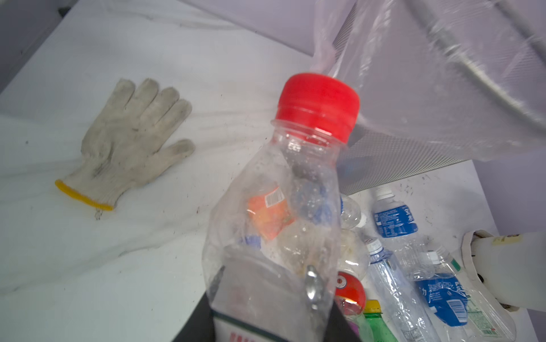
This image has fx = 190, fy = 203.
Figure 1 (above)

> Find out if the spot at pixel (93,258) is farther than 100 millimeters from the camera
yes
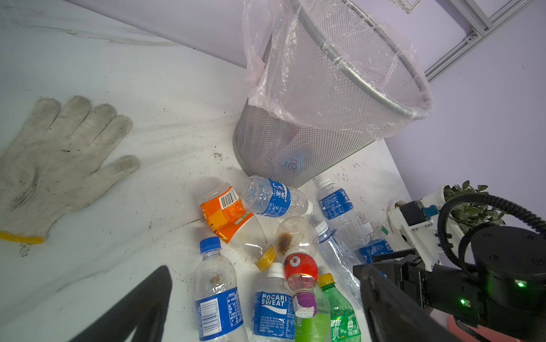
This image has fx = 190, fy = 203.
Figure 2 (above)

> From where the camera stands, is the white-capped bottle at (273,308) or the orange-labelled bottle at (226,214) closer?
the white-capped bottle
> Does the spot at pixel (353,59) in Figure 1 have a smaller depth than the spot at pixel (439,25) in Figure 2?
yes
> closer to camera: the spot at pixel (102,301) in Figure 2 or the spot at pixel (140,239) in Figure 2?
the spot at pixel (102,301) in Figure 2
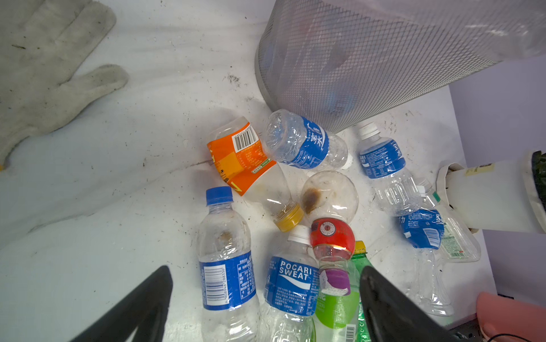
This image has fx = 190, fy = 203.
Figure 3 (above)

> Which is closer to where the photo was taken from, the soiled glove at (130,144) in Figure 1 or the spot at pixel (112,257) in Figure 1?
the spot at pixel (112,257) in Figure 1
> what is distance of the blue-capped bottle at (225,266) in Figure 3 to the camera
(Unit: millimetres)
189 millimeters
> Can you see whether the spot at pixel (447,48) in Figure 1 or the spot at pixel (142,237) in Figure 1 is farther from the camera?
the spot at pixel (142,237) in Figure 1
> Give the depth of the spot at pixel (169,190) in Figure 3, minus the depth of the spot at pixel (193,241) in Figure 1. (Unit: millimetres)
-55 millimeters
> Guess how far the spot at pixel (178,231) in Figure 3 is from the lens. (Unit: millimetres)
229 millimeters
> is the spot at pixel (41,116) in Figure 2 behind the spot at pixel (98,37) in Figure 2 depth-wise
no
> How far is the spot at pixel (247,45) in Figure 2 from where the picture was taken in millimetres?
280 millimeters
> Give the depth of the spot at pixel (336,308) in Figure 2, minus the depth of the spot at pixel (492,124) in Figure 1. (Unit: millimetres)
176 millimeters
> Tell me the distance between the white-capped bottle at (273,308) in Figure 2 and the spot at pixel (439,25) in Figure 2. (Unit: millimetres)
849 millimeters
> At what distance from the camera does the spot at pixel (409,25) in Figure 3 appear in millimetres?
144 millimeters
